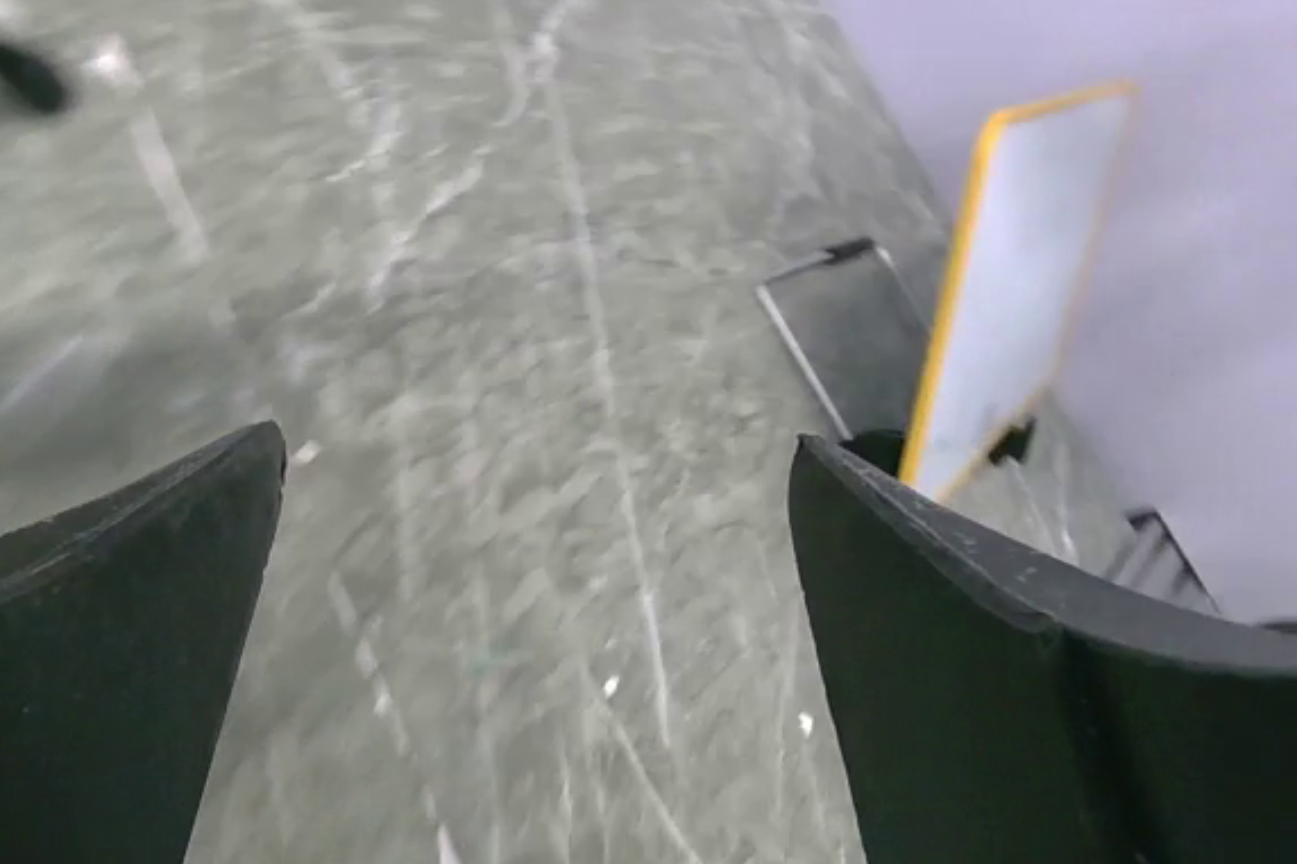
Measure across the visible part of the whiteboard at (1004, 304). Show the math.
Real size ≈ 20.9 cm
Opposite edges: (953, 490), (1062, 99)
Size in the image = √((1062 - 953)² + (490 - 99)²) = 406 px
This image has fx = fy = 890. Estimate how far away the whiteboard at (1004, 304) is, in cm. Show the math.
Distance = focal length × real size / size in the image = 890 × 20.9 / 406 = 45.8 cm
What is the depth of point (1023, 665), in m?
0.078
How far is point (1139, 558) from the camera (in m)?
0.646
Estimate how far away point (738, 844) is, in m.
0.336
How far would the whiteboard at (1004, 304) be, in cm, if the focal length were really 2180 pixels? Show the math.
Distance = focal length × real size / size in the image = 2180 × 20.9 / 406 = 112.2 cm
